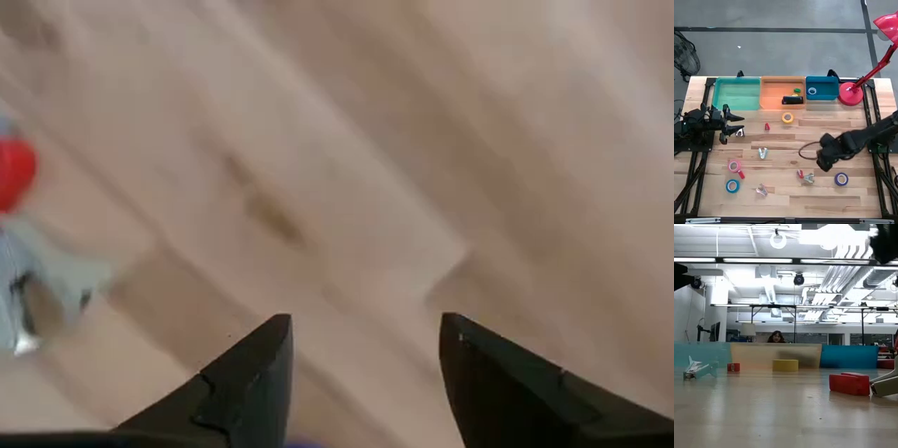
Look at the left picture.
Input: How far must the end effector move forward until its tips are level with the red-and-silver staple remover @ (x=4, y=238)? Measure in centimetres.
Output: Close to 9.3 centimetres.
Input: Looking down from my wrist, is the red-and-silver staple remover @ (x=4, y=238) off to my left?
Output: yes
